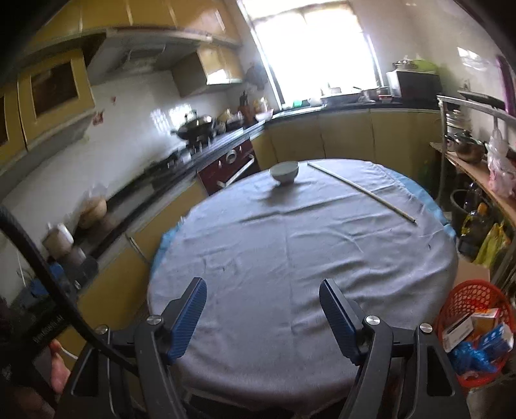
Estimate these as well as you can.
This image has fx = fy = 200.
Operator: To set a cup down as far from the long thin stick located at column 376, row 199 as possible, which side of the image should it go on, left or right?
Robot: Left.
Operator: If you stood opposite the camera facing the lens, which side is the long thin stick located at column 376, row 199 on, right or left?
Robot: Left.
